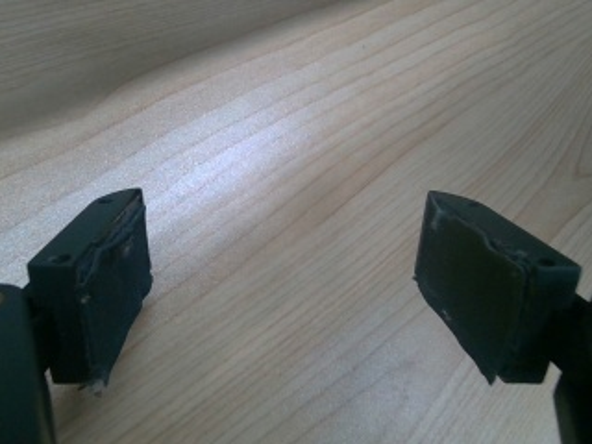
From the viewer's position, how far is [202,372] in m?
0.105

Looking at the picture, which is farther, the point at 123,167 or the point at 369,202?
the point at 369,202

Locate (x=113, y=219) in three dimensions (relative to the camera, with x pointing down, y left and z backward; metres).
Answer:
(-0.001, 0.037, -0.077)

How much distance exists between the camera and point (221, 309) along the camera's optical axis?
113mm

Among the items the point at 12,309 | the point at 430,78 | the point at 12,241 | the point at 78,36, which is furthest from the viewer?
the point at 430,78

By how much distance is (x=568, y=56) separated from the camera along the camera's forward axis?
247 mm

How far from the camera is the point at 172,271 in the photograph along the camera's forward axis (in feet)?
0.366

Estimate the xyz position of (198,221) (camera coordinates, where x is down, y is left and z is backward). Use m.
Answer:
(0.000, 0.030, -0.120)

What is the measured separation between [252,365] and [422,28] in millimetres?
178

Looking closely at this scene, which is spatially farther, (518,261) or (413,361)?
(413,361)

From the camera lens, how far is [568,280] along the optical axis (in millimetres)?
71

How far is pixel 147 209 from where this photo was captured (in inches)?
4.53

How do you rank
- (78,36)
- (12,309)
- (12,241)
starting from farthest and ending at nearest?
(78,36) > (12,241) > (12,309)

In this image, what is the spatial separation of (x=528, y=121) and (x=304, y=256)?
148 mm

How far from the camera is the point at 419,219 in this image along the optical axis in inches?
6.14

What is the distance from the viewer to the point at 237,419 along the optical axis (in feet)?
0.345

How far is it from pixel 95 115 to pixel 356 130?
0.095 metres

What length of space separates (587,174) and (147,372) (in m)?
0.221

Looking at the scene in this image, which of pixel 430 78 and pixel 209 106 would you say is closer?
pixel 209 106

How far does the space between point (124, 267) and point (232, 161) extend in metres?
0.062

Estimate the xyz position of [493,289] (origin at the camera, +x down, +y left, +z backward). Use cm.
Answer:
(1.3, -3.7, -8.0)

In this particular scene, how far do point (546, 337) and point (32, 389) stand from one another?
8.3 centimetres

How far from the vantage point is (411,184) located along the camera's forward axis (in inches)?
6.34
